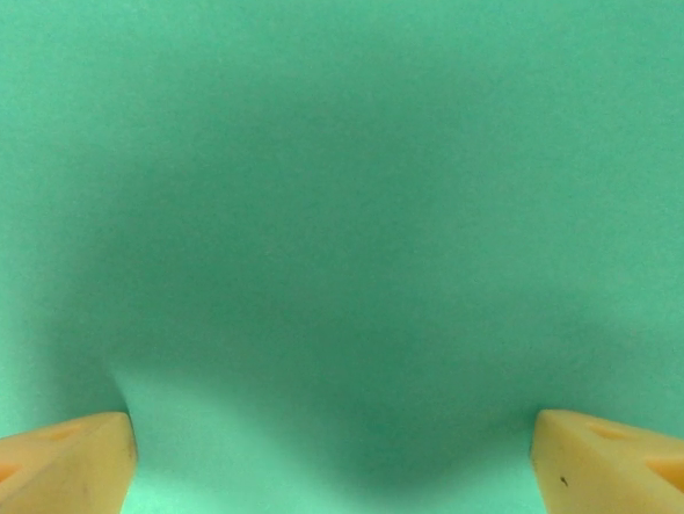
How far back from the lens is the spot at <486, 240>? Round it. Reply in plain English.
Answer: Around 8 centimetres.
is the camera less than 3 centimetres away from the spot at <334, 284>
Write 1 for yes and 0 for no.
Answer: 0
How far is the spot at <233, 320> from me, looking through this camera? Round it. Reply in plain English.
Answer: Somewhere near 8 centimetres.
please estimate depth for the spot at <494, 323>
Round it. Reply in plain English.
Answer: Roughly 9 centimetres.
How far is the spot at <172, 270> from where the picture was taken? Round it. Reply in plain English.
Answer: That's 8 centimetres.
